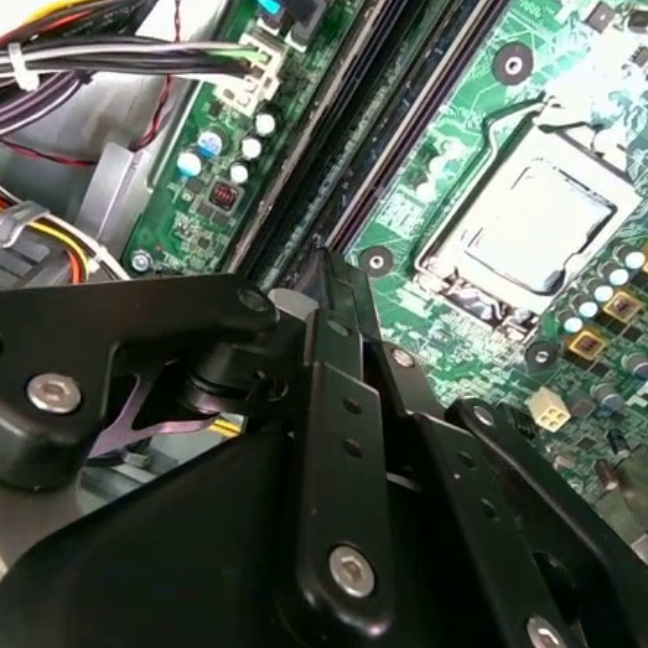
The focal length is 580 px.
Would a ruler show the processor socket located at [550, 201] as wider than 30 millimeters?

Yes.

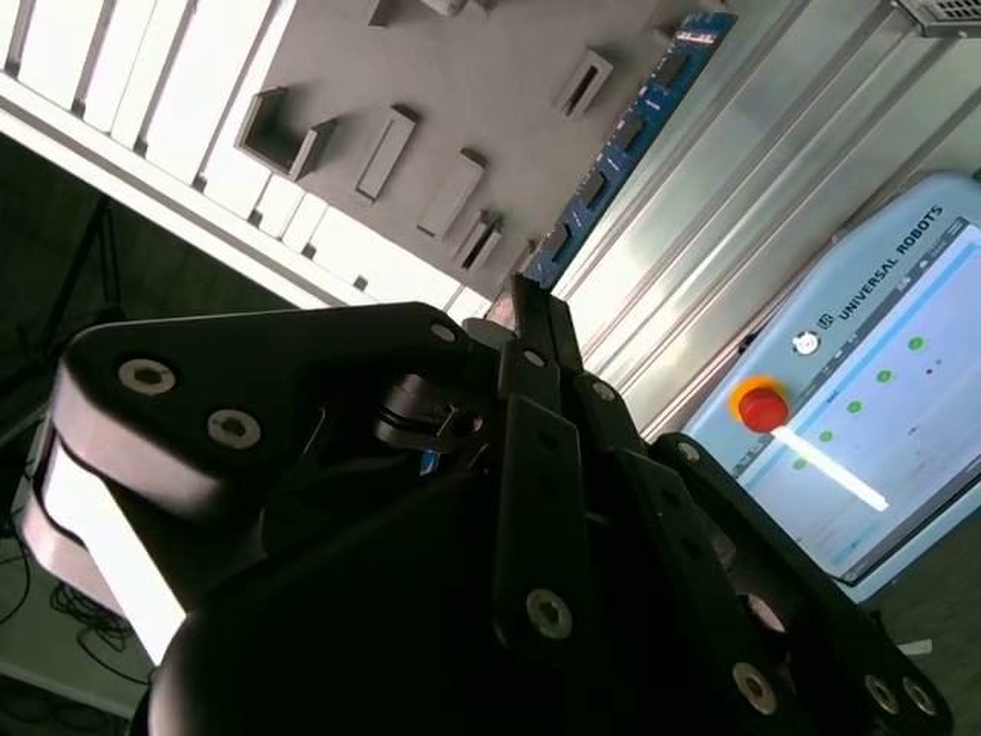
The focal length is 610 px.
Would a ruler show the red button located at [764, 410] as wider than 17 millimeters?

Yes.

